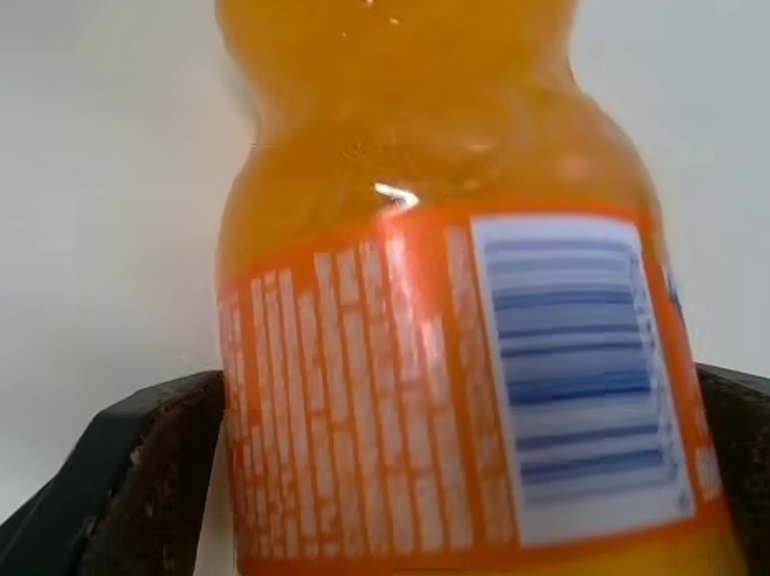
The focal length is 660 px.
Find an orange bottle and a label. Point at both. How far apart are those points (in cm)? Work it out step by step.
Orange bottle: pixel (483, 528), depth ≈ 6.7 cm
Label: pixel (465, 387), depth ≈ 6.9 cm
Gap across the image ≈ 1.4 cm
Depth gap = 6.9 - 6.7 = 0.2 cm
Distance = √(gap across the image² + depth gap²) = √(1.4² + 0.2²) = 1.4 cm
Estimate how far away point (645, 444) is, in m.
0.072
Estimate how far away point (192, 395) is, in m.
0.083
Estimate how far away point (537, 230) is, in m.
0.075
